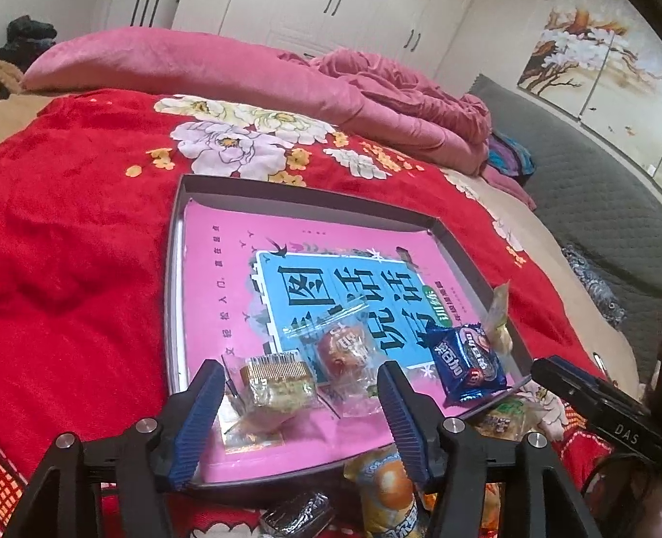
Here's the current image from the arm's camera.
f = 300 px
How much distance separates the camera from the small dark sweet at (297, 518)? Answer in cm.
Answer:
10 cm
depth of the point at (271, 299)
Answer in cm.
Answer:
21 cm
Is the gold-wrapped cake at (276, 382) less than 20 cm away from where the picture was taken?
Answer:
yep
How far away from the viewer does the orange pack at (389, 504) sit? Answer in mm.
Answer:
106 mm
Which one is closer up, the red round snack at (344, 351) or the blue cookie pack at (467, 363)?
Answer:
the red round snack
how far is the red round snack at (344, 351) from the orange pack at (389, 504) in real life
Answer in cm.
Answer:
9 cm
